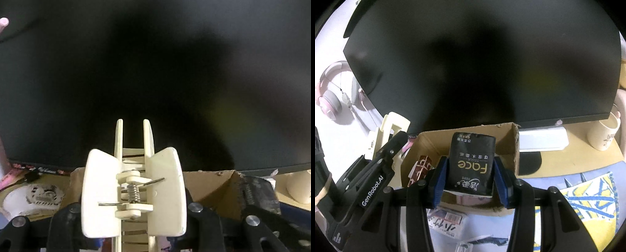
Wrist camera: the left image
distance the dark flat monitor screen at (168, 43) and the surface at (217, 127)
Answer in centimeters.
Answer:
Roughly 11.5 cm
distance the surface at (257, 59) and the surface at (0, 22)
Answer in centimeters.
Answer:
Roughly 25.4 cm
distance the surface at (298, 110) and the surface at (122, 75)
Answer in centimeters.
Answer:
Roughly 25.4 cm
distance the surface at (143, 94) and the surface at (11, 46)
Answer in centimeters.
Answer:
Roughly 15.4 cm
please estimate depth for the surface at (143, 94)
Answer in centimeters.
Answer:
Roughly 19.3 cm
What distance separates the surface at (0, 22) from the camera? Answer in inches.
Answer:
Roughly 3.8 in
